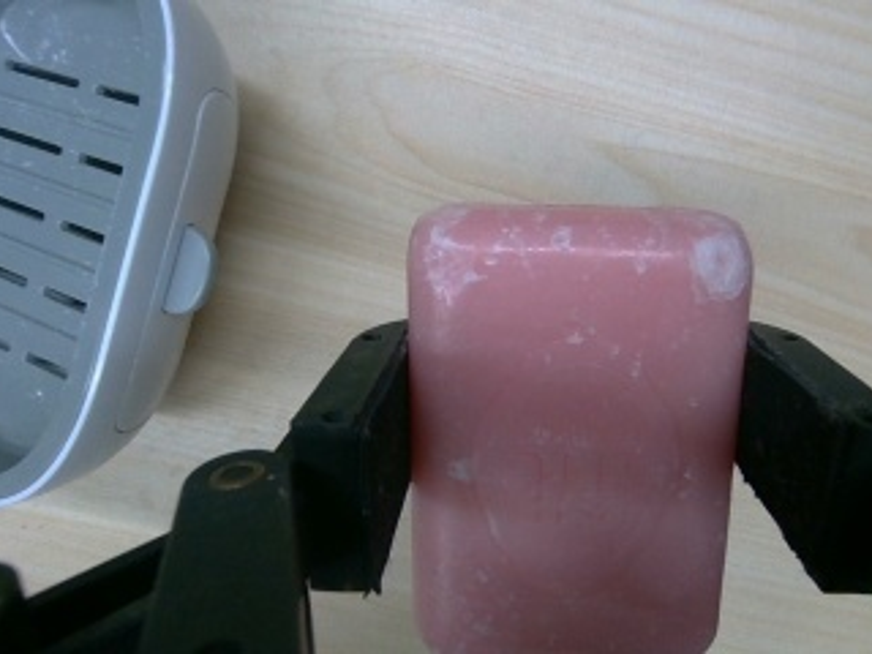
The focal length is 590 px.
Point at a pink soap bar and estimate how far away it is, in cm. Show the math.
Location: (579, 303)
Endpoints: (412, 429), (734, 429)
Apparent span = 734 - 412 = 322 px
Actual span: about 4.6 cm
Distance = focal length * actual span / apparent span = 590 * 4.6 / 322 = 8.4 cm
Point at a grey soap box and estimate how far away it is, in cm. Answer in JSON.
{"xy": [88, 85], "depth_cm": 13.7}
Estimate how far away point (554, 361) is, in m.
0.081
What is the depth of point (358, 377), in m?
0.079
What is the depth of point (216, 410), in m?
0.183
